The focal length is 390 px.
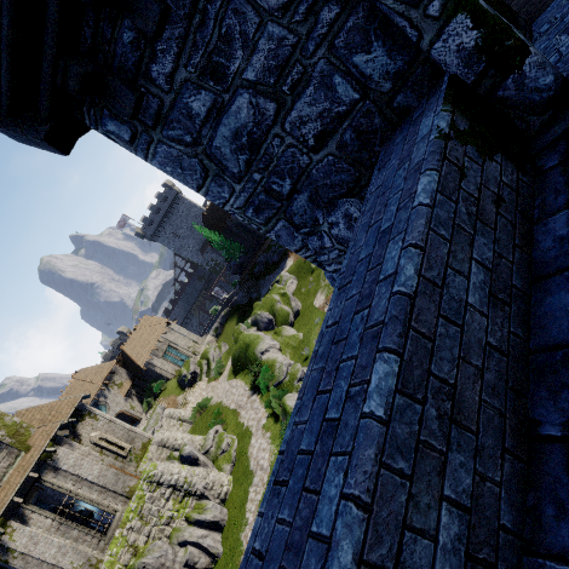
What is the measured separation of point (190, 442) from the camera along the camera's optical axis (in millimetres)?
27712

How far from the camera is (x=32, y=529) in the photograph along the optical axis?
19314mm

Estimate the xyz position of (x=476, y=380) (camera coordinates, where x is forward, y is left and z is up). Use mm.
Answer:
(2339, -1118, -560)

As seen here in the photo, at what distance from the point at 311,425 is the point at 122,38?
14.4 ft

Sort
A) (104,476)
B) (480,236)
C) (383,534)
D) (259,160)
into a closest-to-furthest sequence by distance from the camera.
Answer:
(383,534), (480,236), (259,160), (104,476)

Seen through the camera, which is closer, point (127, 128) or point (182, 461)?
point (127, 128)

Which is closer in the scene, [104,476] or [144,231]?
[104,476]

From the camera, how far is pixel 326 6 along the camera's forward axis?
3556 millimetres

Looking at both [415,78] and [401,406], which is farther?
[415,78]

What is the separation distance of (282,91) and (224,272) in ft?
223

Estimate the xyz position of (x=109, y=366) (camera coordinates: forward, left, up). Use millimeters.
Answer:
(46040, 21164, -9795)

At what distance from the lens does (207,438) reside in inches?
1083

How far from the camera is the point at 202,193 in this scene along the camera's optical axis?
17.7ft

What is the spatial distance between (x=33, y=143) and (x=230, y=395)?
29734mm

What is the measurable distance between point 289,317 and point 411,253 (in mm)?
33445

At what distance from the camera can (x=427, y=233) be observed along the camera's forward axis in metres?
2.62

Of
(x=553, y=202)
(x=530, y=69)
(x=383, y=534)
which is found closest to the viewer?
(x=383, y=534)

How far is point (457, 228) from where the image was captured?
2771 mm

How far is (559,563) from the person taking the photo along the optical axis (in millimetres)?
1907

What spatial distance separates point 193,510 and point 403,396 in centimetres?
2507

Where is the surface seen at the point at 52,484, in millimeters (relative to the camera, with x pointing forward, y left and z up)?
(20829, 12661, -10885)

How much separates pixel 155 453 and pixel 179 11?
92.7ft

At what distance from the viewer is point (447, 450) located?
2074 millimetres
